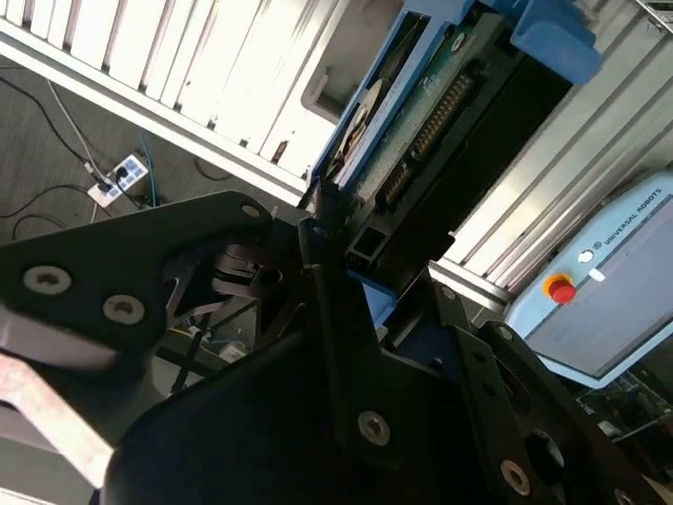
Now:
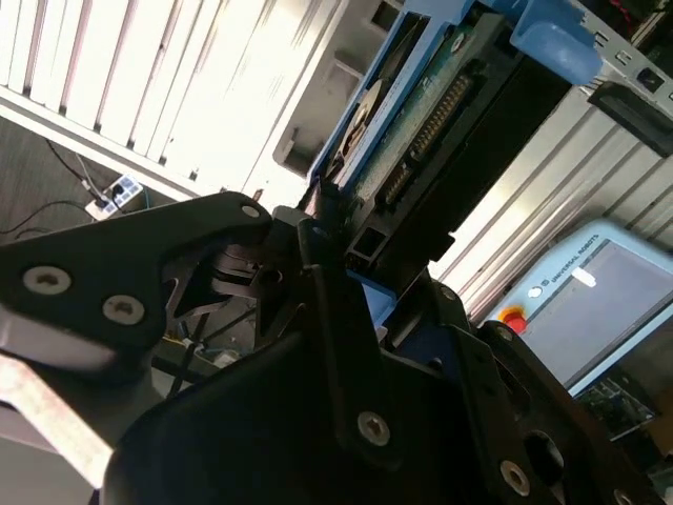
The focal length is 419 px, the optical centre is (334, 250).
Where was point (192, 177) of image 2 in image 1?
[210, 126]
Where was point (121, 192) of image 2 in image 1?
[125, 175]
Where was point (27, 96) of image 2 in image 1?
[27, 29]
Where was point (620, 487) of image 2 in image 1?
on the gripper
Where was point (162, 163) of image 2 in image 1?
[177, 110]
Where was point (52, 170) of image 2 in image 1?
[53, 153]
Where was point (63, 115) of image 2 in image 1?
[67, 52]
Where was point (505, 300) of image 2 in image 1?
[550, 267]
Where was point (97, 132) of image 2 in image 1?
[105, 72]
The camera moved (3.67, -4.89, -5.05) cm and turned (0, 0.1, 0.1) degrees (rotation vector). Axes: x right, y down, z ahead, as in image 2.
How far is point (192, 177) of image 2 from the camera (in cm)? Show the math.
In image 1: (210, 126)
Lens distortion: small
Corrected for the turn = (210, 126) rotated by (0, -0.1, -0.1) degrees = (209, 126)
Parallax in y = 126 - 177 = -51 px
Pixels from centre = 126 - 250 = -124 px
Depth = (focal length · move down - pixels from centre · move ahead) / parallax = (419 · (-4.89) - (-124) · (-5.05)) / (-51) = (-2048.91 - 626.2) / (-51) = -2675.11 / (-51) = 52.5 cm
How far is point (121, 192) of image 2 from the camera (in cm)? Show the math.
In image 1: (125, 175)
Lens distortion: small
Corrected for the turn = (125, 175) rotated by (0, -0.1, -0.1) degrees = (124, 175)
Parallax in y = 175 - 192 = -17 px
Pixels from centre = 175 - 250 = -75 px
Depth = (focal length · move down - pixels from centre · move ahead) / parallax = (419 · (-4.89) - (-75) · (-5.05)) / (-17) = (-2048.91 - 378.75) / (-17) = -2427.66 / (-17) = 142.8 cm
